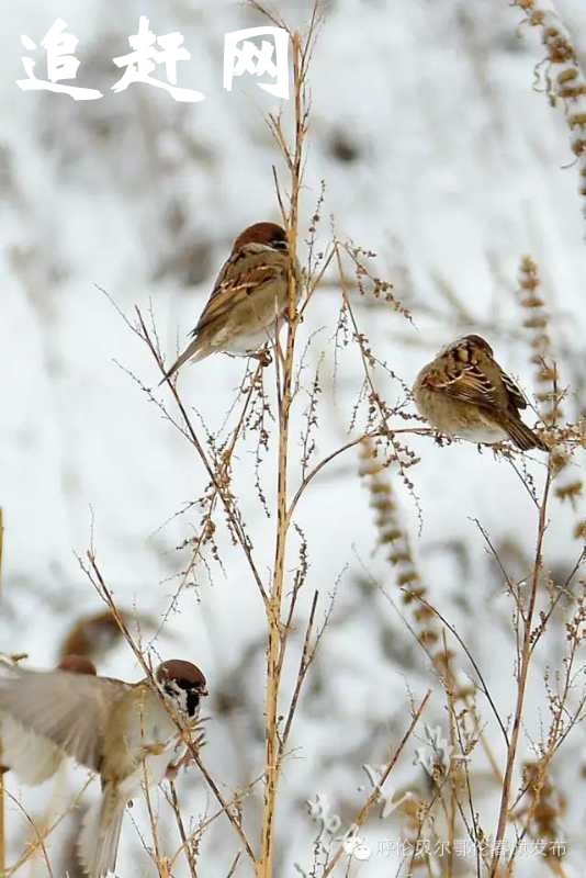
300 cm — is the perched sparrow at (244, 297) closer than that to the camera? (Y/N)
Y
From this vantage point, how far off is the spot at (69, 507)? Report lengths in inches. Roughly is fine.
The depth is 61 in.
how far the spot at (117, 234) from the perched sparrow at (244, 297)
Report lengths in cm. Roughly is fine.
29 cm or so.
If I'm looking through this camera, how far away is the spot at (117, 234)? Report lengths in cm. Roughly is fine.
Around 162 cm.
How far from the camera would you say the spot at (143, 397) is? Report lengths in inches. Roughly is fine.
That's 62 in.
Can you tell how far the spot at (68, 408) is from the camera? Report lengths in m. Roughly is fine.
1.57 m, roughly.
